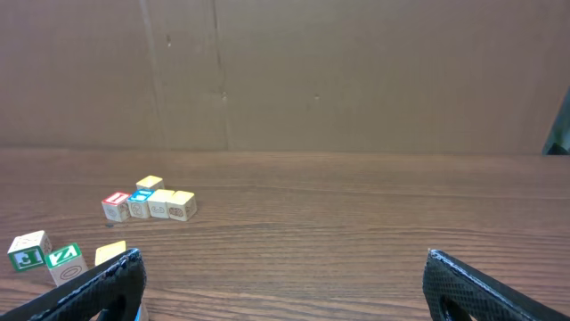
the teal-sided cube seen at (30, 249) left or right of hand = left
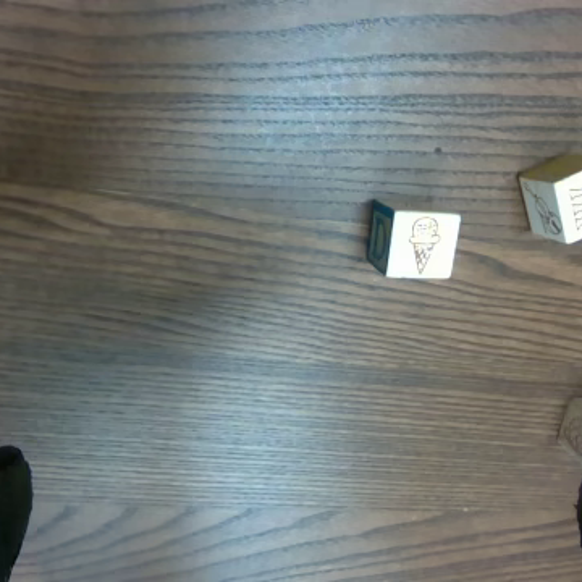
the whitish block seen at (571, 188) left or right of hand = right
